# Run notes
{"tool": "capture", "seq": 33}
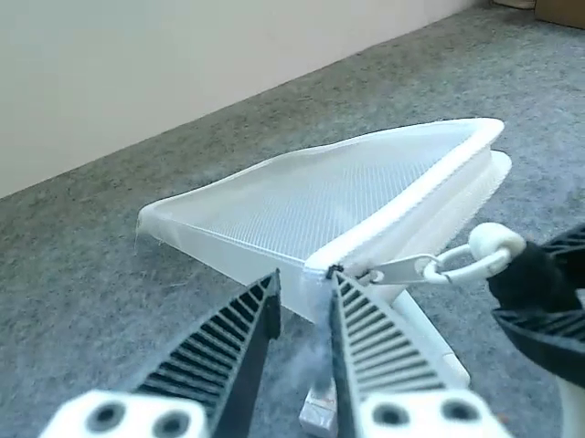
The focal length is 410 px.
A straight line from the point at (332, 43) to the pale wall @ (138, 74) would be 23.5 cm long.
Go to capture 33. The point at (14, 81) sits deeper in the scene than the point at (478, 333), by 14.0 cm.
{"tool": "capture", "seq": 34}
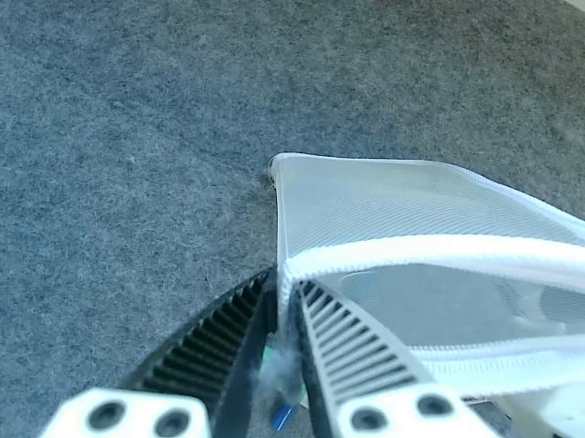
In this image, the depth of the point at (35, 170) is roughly 29.2 cm.
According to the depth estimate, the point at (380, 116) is 33.8 cm from the camera.
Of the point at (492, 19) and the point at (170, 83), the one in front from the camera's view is the point at (170, 83).
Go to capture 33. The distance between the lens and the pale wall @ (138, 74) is 42.1 cm.
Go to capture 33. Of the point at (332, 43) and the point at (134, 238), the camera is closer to the point at (134, 238).
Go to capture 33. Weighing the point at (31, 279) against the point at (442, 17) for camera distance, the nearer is the point at (31, 279).
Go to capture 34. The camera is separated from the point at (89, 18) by 32.2 cm.
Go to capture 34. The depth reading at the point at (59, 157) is 29.6 cm.
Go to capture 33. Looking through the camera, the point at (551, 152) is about 31.6 cm away.
